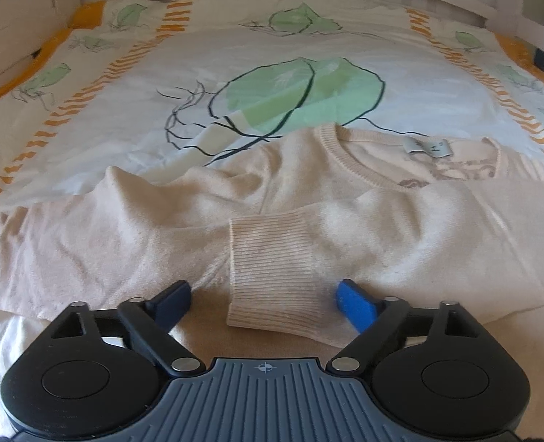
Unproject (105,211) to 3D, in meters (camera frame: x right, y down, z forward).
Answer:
(-0.130, -0.007, 0.183)

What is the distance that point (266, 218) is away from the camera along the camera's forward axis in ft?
0.523

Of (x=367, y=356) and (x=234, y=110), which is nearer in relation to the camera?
(x=367, y=356)

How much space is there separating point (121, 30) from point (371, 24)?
32.26 inches

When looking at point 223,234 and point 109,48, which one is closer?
point 223,234

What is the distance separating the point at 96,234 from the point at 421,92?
40.0 centimetres

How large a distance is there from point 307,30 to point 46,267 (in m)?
0.718

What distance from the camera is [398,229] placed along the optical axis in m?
0.145

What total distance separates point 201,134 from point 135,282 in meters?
0.159

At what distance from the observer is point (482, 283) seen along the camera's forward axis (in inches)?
4.56

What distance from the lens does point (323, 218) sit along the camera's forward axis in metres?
0.156

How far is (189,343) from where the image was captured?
0.117 meters

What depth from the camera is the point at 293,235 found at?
15.1 centimetres

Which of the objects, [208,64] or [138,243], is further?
[208,64]

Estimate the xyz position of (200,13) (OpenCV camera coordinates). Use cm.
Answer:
(-22.0, -65.6, 64.3)

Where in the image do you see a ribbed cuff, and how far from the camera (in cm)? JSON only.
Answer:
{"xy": [272, 271], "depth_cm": 13.8}

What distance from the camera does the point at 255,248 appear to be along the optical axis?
0.481ft

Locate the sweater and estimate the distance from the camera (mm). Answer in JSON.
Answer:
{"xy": [203, 213], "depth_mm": 167}

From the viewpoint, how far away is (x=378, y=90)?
0.290m
